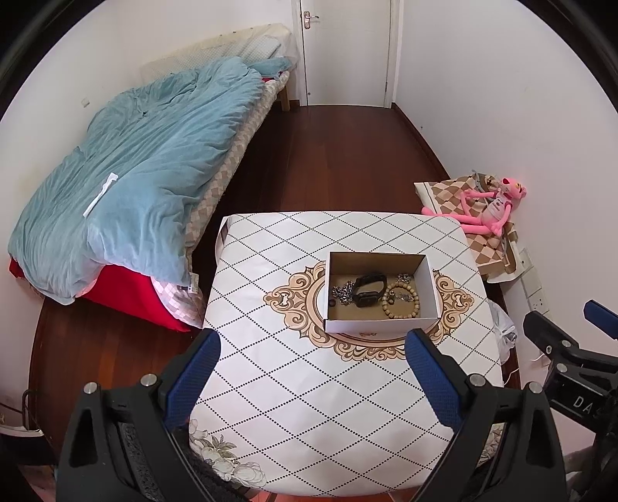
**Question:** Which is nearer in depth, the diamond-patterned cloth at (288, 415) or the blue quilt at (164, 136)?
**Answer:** The diamond-patterned cloth.

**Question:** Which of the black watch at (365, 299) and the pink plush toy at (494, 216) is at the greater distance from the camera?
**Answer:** The pink plush toy.

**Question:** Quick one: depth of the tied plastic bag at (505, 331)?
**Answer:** Roughly 59.0 centimetres.

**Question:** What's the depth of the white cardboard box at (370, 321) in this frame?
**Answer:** Roughly 32.4 centimetres.

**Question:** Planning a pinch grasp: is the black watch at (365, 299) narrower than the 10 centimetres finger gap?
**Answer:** Yes.

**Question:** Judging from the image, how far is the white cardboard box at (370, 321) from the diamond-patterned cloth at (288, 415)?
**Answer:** Roughly 19.6 centimetres.

